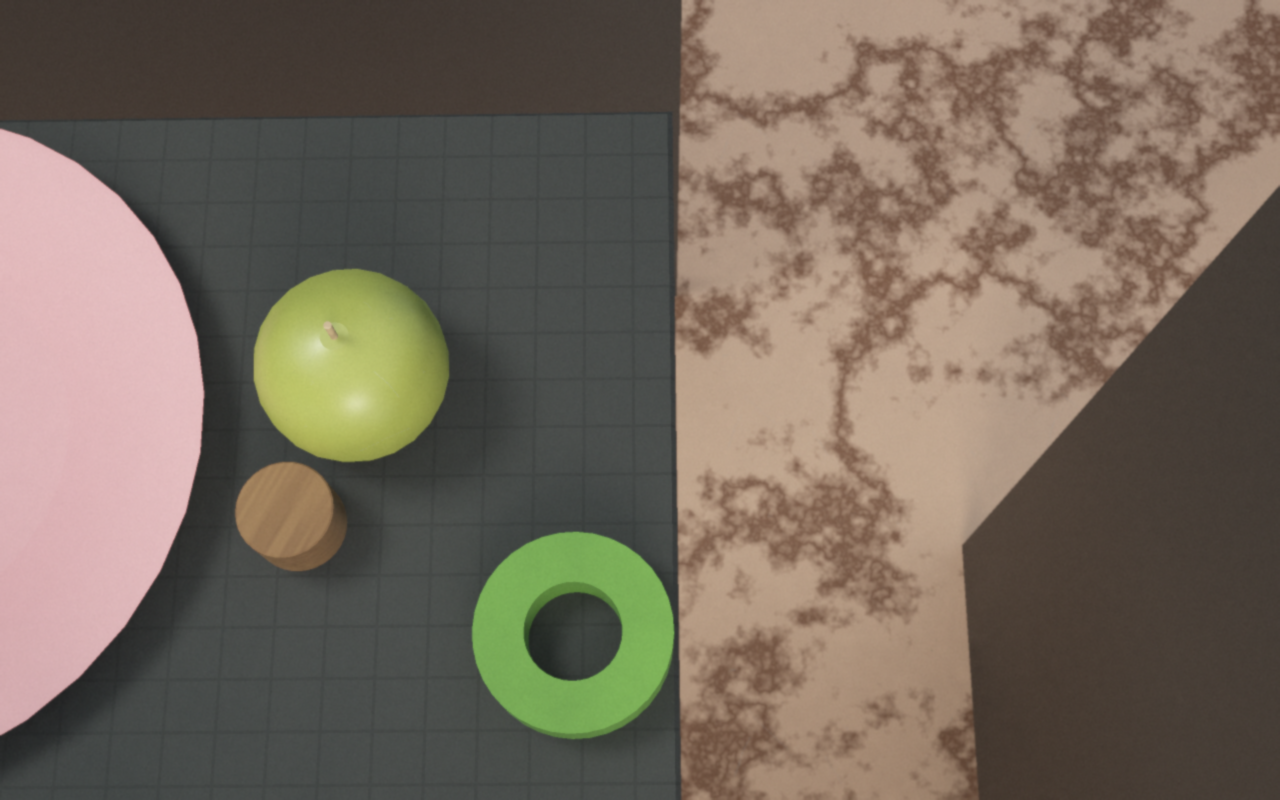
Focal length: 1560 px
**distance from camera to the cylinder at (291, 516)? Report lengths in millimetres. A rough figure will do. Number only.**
509

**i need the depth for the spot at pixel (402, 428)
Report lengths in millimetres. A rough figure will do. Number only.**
503

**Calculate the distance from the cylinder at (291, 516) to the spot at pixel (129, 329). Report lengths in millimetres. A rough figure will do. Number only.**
95

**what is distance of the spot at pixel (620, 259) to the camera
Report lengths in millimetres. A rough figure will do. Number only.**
560

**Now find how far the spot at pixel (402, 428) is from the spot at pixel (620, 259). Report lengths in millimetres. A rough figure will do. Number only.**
107

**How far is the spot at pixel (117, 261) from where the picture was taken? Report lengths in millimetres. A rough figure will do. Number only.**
547

